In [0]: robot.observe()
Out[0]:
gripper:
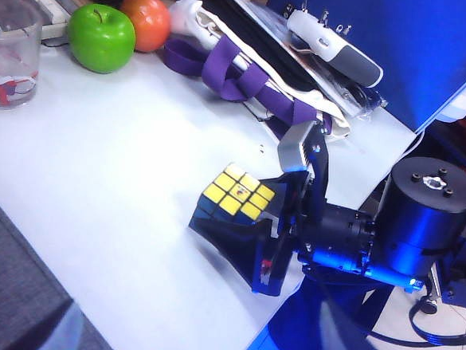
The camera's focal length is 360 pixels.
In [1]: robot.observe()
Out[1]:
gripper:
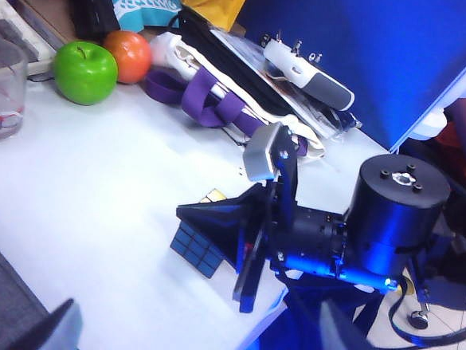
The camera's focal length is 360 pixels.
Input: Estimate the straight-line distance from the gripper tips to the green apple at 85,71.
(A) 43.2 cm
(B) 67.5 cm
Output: A
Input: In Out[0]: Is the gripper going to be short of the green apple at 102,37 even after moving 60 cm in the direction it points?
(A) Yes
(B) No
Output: B
